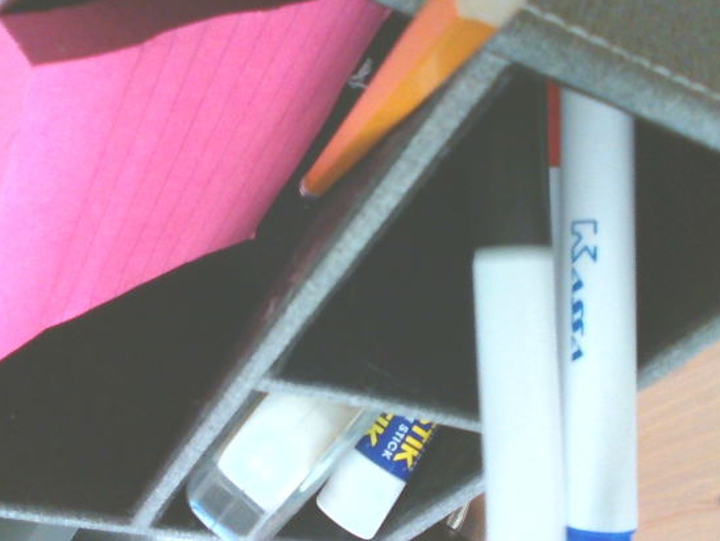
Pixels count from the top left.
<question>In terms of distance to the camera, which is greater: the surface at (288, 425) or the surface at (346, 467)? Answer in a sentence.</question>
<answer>The surface at (346, 467) lies farther out.</answer>
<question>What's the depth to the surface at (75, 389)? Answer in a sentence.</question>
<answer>The depth is 22.4 cm.</answer>
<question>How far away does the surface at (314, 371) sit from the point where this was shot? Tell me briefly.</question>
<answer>About 16.2 cm.</answer>
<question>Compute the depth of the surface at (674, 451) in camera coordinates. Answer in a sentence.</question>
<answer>It's about 27.5 cm away.</answer>
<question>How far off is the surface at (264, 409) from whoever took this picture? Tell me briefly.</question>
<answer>Depth: 17.7 cm.</answer>
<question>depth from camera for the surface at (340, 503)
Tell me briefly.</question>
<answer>Roughly 22.8 cm.</answer>
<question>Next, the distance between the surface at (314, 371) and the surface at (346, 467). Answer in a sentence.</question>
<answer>The distance is about 7.6 cm.</answer>
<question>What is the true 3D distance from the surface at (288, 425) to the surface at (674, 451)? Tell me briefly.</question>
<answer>Approximately 16.0 cm.</answer>
